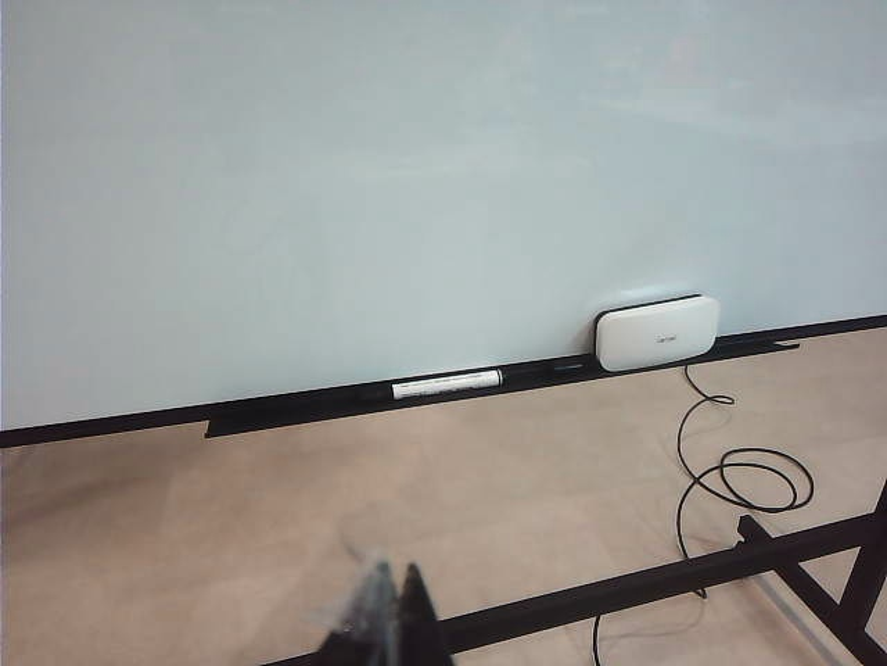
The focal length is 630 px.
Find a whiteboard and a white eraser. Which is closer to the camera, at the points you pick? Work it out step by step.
Whiteboard: pixel (348, 167), depth ≈ 49.9 cm
White eraser: pixel (659, 332), depth ≈ 61.8 cm
Depths: 49.9 < 61.8
Closer to the camera: whiteboard
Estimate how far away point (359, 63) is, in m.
0.468
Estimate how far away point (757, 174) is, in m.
0.605
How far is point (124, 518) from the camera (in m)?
1.420
